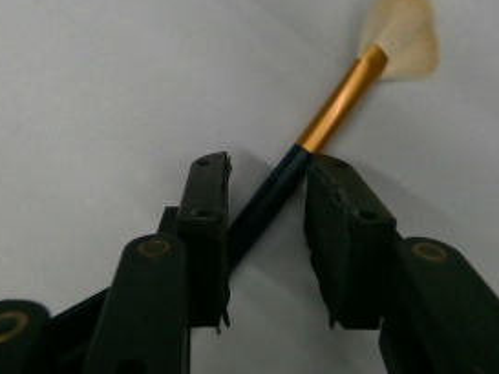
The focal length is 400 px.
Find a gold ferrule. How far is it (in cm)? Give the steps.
Pixel: (364, 73)
Edge pixels: (303, 148), (381, 51)
Apparent size = √((381 − 303)² + (148 − 51)²) = 124 px
Actual size ≈ 3.6 cm
Distance from the camera = focal length × actual size / apparent size = 400 × 3.6 / 124 = 11.6 cm
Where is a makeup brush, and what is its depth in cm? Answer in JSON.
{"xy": [399, 44], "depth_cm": 11.3}
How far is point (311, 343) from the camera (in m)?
0.106
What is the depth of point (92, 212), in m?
0.114
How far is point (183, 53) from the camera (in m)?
0.119
